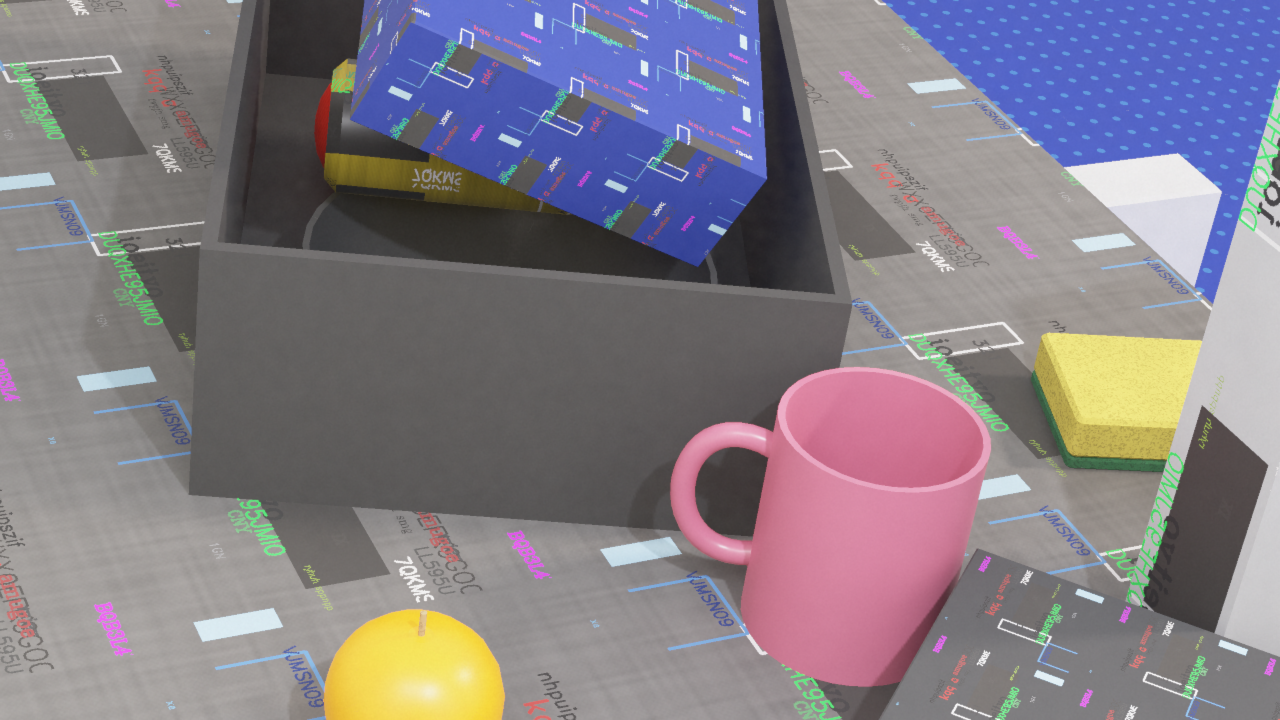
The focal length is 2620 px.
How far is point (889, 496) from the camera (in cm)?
99.2
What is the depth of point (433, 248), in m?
1.239
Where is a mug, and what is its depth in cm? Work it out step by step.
Position in the image: (844, 537)
Edges: (781, 663), (854, 367)
Size in the image = √((854 - 781)² + (663 - 367)²) = 305 px
Real size ≈ 12.2 cm
Depth = focal length · real size / size in the image = 2620 · 12.2 / 305 = 104.8 cm
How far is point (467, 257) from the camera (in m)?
1.244
